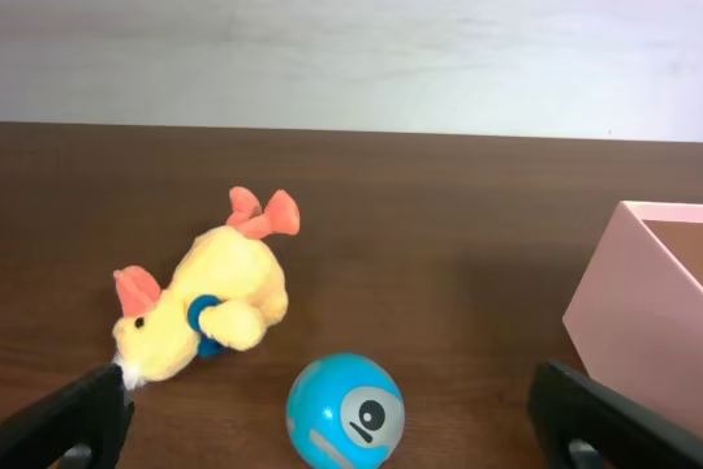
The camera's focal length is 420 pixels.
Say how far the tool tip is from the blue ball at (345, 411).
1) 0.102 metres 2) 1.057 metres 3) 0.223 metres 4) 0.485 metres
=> 1) 0.102 metres
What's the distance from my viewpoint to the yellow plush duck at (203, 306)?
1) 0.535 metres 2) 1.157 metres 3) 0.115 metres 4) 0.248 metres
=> 4) 0.248 metres
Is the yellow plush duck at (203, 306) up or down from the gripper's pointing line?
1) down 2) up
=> 1) down
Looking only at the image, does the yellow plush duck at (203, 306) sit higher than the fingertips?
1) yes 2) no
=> 1) yes
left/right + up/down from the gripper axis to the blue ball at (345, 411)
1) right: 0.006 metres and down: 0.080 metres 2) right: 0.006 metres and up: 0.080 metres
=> 1) right: 0.006 metres and down: 0.080 metres
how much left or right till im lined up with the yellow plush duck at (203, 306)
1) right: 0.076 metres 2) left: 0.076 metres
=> 2) left: 0.076 metres
